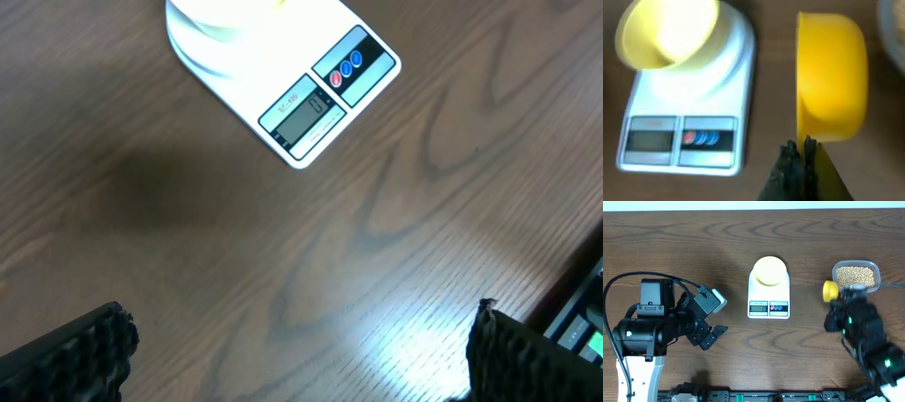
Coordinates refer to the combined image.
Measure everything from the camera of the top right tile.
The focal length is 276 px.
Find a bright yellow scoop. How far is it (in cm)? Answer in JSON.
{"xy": [832, 76], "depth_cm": 10.7}
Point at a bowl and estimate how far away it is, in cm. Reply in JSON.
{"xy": [668, 23], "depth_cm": 34.2}
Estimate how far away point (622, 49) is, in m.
0.296
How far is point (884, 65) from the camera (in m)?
0.316
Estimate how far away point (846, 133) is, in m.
0.113
